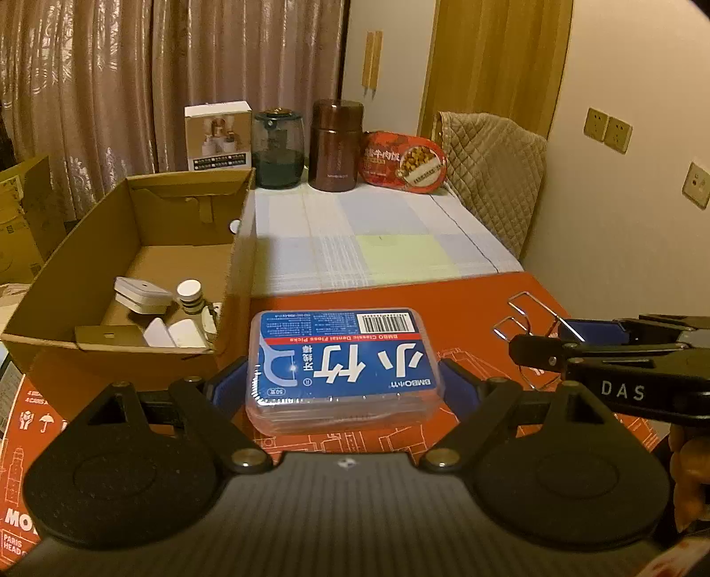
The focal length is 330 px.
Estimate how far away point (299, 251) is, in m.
0.521
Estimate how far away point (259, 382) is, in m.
0.123
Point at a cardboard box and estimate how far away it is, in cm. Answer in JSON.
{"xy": [161, 229], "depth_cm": 47.4}
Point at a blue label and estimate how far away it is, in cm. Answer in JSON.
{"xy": [314, 353], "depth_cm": 13.5}
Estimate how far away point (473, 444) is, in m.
0.064
